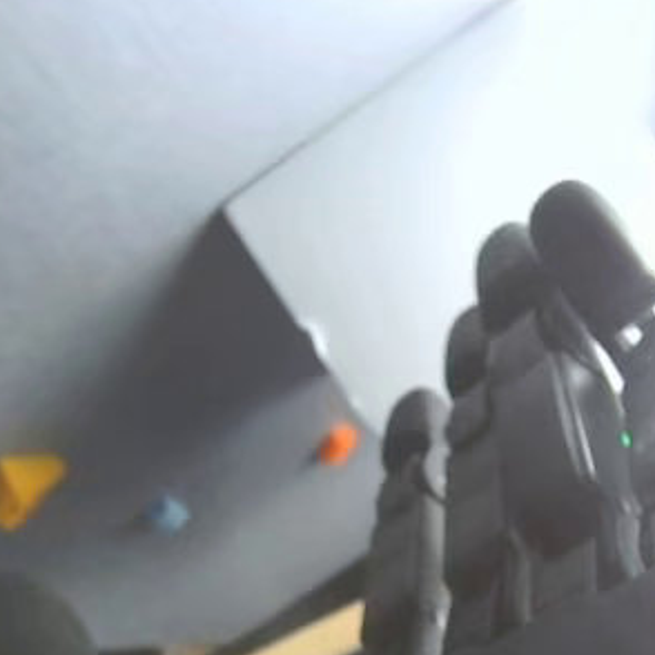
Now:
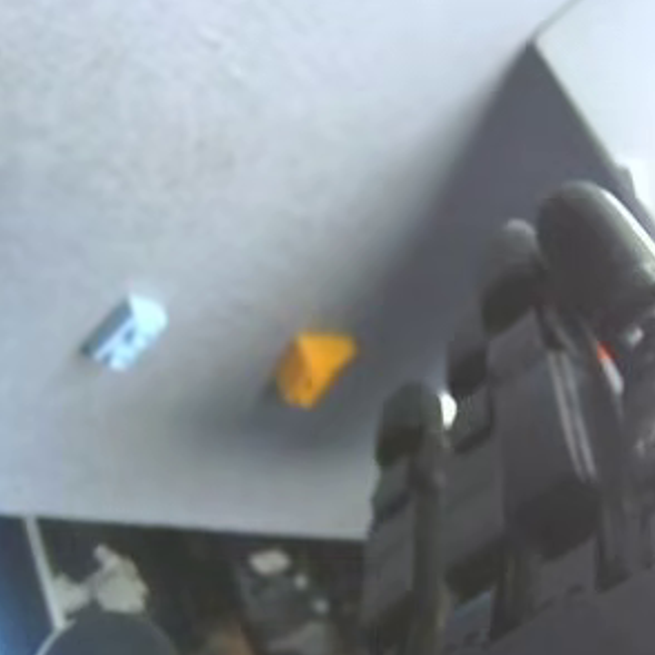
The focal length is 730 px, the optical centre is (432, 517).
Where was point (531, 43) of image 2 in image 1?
[221, 210]
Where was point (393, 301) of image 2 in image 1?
[104, 424]
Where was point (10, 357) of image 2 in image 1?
out of view
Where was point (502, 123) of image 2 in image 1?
[199, 273]
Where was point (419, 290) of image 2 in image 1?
[132, 413]
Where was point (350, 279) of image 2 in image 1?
[55, 406]
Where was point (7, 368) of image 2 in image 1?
out of view
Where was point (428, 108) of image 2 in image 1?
[123, 260]
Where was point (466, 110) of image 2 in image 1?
[162, 262]
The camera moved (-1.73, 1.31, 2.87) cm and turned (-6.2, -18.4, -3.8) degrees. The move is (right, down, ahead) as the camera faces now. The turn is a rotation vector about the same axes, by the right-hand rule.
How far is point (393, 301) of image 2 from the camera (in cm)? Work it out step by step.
In image 1: (104, 424)
Lens distortion: small
Corrected for the turn = (104, 424) rotated by (6.2, 18.4, 3.8) degrees = (363, 340)
Parallax in y = 340 - 301 = 39 px
Pixels from centre = 340 - 517 = -177 px
Depth = (focal length * move down - pixels from centre * move ahead) / parallax = (730 * 1.31 - (-177) * 2.87) / 39 = (956.3 - (-507.99)) / 39 = 1464.29 / 39 = 37.5 cm
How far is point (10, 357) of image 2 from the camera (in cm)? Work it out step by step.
In image 1: out of view, so can't triangulate
Depth ~ 30.0 cm
